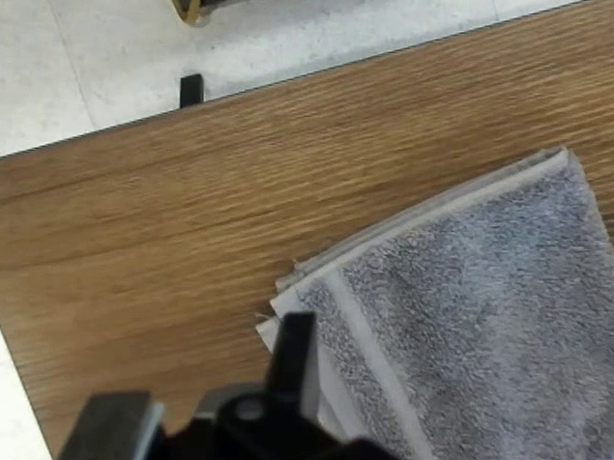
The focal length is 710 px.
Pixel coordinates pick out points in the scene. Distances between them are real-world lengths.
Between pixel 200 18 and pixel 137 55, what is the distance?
0.110m

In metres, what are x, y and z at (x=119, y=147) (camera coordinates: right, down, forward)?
(-0.094, -0.042, 0.380)

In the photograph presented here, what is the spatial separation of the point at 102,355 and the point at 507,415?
0.220m

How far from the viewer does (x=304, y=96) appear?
0.365m

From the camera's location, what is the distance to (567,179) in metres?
0.319

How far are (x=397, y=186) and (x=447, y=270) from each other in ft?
0.167

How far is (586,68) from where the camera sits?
13.52 inches

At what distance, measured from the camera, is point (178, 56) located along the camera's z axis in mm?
1100

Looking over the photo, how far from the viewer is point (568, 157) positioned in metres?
0.319

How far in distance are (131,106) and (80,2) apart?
16.1cm

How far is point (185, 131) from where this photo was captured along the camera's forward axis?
14.72 inches

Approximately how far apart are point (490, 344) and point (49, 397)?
0.245 m

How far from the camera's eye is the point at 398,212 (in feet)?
1.212

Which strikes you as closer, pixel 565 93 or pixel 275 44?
pixel 565 93

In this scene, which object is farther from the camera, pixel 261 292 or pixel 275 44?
pixel 275 44

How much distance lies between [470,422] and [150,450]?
0.896ft

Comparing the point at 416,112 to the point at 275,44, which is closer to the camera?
the point at 416,112

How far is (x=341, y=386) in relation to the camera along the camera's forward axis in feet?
1.203

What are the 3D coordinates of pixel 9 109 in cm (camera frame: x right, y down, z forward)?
(-44.2, -18.0, 114.2)

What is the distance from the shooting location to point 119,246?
0.390 m

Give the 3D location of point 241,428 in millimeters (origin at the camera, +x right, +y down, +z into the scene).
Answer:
(-10, 30, 109)
